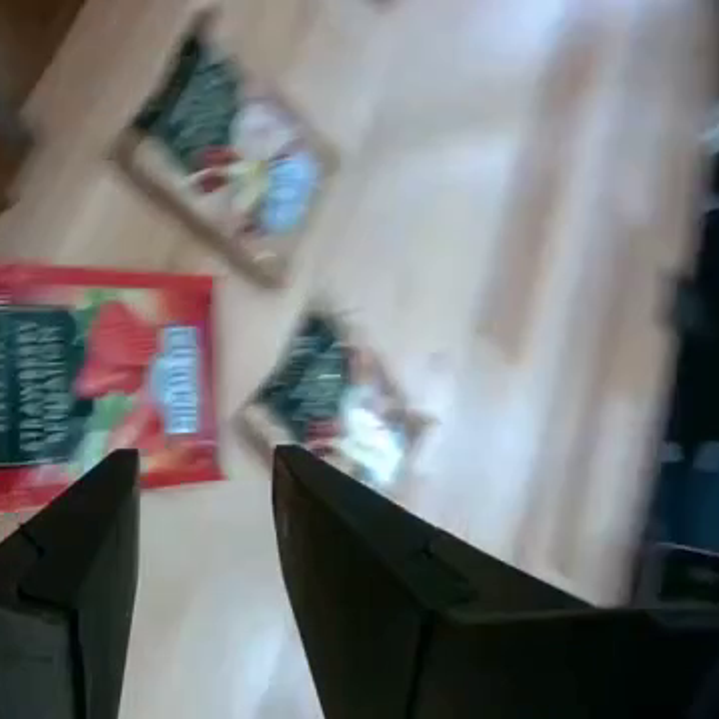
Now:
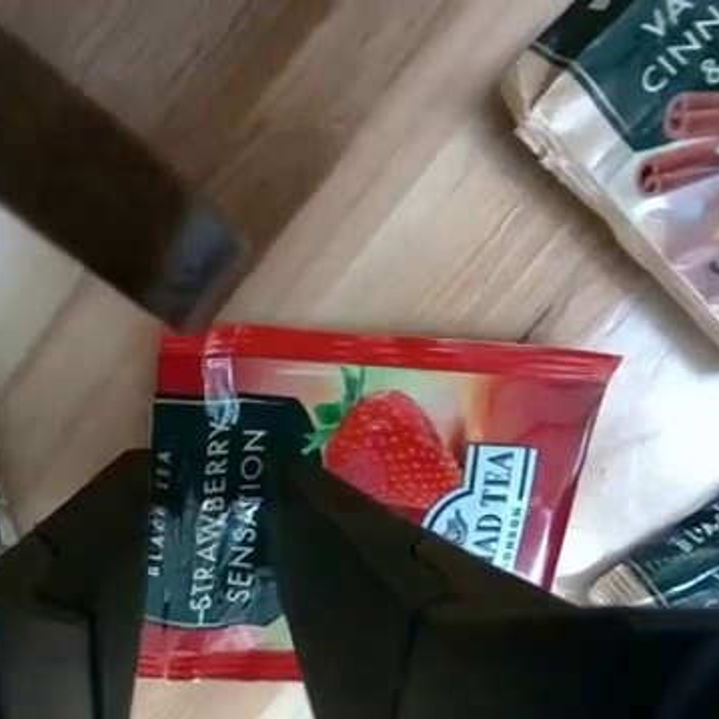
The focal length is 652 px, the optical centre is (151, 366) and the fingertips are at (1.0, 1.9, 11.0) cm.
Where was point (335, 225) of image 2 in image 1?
[52, 217]
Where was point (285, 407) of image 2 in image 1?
[59, 313]
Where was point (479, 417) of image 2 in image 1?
[161, 312]
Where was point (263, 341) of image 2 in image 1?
[37, 272]
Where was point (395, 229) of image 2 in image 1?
[88, 218]
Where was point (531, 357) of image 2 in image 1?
[175, 279]
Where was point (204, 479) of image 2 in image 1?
[20, 358]
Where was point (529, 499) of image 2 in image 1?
[196, 355]
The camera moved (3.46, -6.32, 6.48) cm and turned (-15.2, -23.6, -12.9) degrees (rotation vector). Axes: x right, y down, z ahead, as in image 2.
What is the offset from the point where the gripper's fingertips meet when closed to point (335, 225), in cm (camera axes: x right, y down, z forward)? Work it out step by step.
Same point in image 1: (52, 217)
Lens distortion: small
Corrected for the turn = (52, 217) rotated by (15.2, 23.6, 12.9) degrees = (393, 19)
Disparity in y = 19 - 225 = -206 px
Pixels from centre = 19 - 366 = -347 px
Depth = (focal length · move down - pixels from centre · move ahead) / disparity = (652 · (-6.32) - (-347) · 6.48) / (-206) = (-4120.64 - (-2248.56)) / (-206) = -1872.08 / (-206) = 9.1 cm
Right of the camera = (x - centre x) · depth / focal length = (335 - 151) · 9.1 / 652 = 2.6 cm
Down from the camera = (y - centre y) · depth / focal length = (225 - 366) · 9.1 / 652 = -2.0 cm
Offset = (right, down, depth) - fingertips = (2.6, -2.0, 9.1) - (1.0, 1.9, 11.0) = (1.6, -3.9, -1.9) cm
Would closing now pinch that exact spot? no
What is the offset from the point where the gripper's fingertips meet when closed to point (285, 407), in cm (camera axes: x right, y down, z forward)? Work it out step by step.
Same point in image 1: (59, 313)
Lens distortion: small
Corrected for the turn = (59, 313) rotated by (15.2, 23.6, 12.9) degrees = (372, 136)
Disparity in y = 136 - 407 = -271 px
Pixels from centre = 136 - 366 = -230 px
Depth = (focal length · move down - pixels from centre · move ahead) / disparity = (652 · (-6.32) - (-230) · 6.48) / (-271) = (-4120.64 - (-1490.4)) / (-271) = -2630.24 / (-271) = 9.7 cm
Right of the camera = (x - centre x) · depth / focal length = (285 - 151) · 9.7 / 652 = 2.0 cm
Down from the camera = (y - centre y) · depth / focal length = (407 - 366) · 9.7 / 652 = 0.6 cm
Offset = (right, down, depth) - fingertips = (2.0, 0.6, 9.7) - (1.0, 1.9, 11.0) = (1.0, -1.3, -1.3) cm
Would closing now pinch that exact spot? maybe
